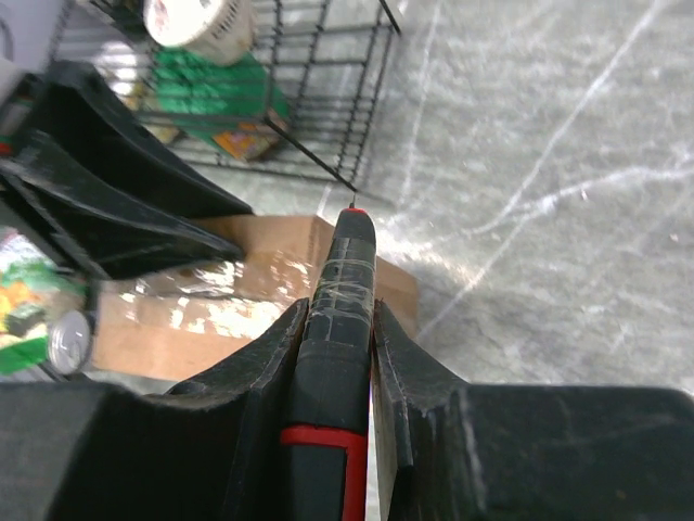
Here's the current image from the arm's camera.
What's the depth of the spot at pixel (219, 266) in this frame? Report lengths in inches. about 10.3 inches
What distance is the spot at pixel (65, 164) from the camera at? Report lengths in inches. about 7.5 inches
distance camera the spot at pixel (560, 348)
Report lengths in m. about 0.368 metres
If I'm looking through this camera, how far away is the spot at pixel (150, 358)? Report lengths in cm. about 26.9 centimetres
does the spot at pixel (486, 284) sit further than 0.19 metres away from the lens yes
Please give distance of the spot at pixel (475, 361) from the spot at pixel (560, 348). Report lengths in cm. about 7.4 centimetres
